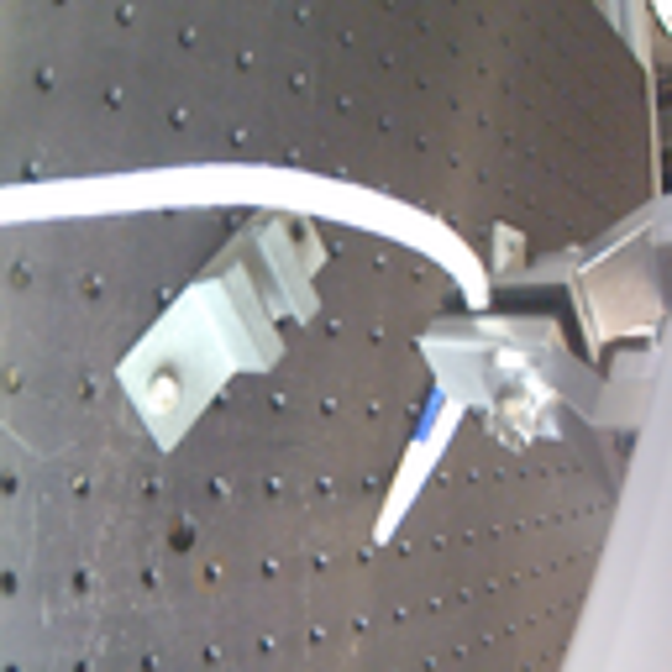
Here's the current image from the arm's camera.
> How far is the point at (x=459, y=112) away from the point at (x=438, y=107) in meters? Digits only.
0.017
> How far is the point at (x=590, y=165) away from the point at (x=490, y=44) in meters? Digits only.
0.131
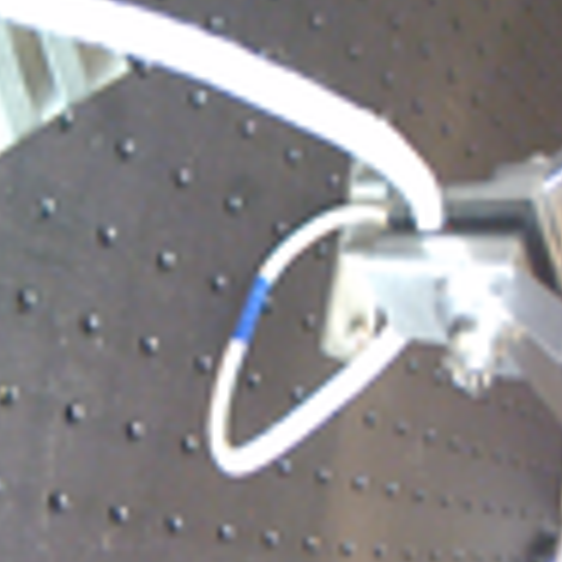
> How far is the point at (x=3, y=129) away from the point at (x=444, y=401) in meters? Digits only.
0.263
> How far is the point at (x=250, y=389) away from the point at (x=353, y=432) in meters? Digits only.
0.068
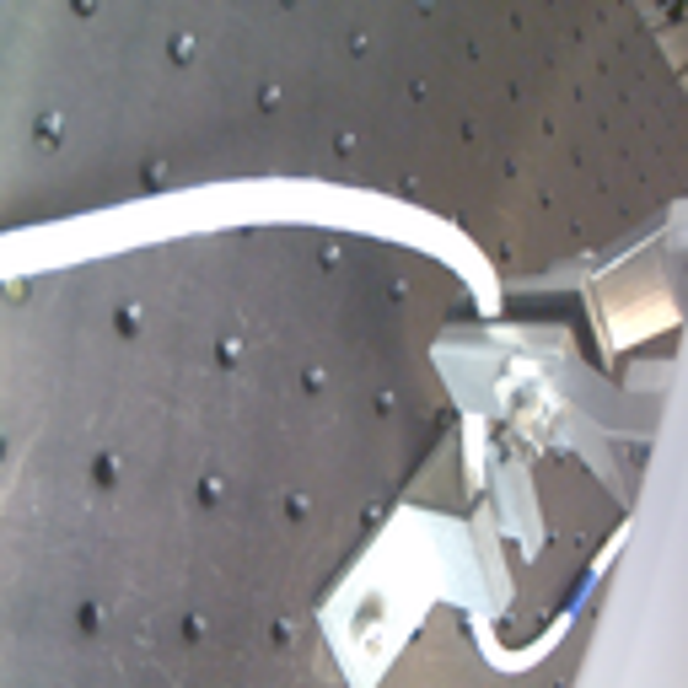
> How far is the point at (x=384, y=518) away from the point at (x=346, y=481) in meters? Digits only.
0.016
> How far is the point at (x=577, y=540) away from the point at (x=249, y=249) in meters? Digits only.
0.183
